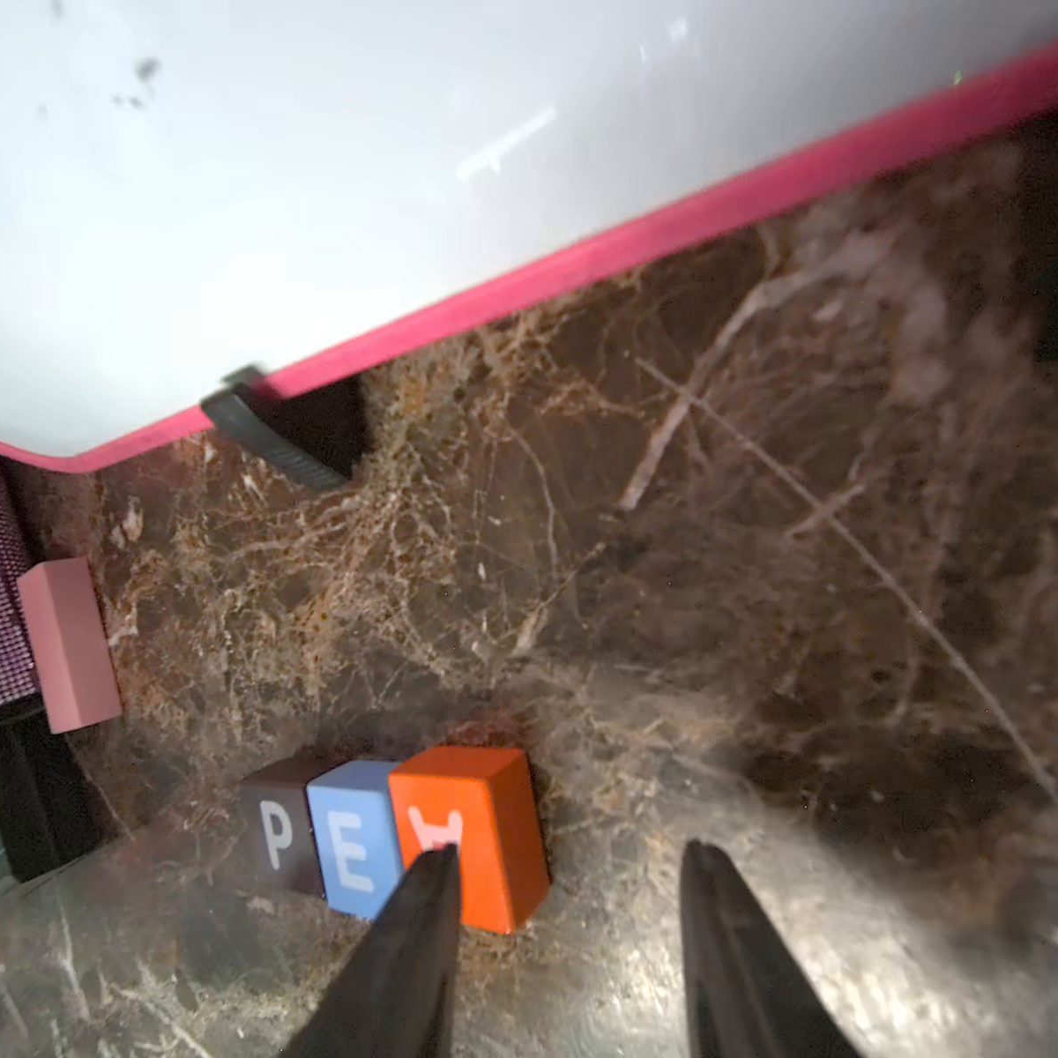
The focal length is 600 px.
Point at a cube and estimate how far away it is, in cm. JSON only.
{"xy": [277, 787], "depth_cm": 15.8}
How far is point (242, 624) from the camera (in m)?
0.18
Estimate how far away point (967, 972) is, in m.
0.09
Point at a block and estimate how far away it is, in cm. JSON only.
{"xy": [458, 791], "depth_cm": 12.2}
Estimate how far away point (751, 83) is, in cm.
6.4
